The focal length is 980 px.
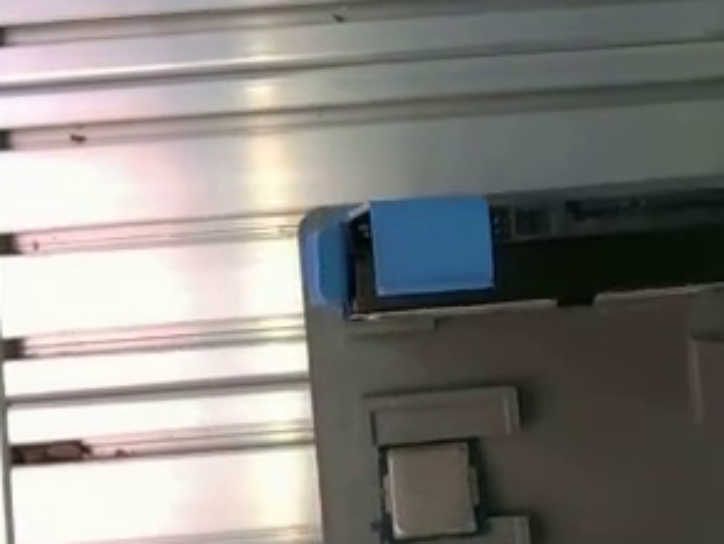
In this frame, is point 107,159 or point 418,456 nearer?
point 418,456

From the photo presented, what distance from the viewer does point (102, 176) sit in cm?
38.3

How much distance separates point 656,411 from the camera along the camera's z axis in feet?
1.18

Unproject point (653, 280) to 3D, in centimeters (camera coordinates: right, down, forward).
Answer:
(6.6, 0.2, 21.6)

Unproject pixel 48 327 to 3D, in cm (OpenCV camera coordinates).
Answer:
(-11.8, 2.1, 38.3)

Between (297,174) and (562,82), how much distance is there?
0.11m

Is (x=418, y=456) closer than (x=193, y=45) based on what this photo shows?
Yes

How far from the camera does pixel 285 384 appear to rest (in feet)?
1.23

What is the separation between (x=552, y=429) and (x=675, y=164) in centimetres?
11.2

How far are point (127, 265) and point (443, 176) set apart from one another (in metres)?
0.12

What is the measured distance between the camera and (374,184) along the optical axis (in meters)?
0.38

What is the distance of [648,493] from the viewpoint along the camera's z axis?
358mm

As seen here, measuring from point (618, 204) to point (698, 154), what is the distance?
0.553 ft

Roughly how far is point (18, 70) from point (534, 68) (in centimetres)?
19.9

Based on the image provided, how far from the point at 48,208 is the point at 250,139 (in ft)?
0.27

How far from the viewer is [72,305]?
38.2cm

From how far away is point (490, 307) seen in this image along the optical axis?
22.1cm

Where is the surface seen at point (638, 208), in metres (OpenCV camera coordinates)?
(0.063, -0.014, 0.217)

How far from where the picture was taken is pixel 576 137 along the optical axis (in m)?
0.37

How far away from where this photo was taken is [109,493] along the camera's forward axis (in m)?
0.38
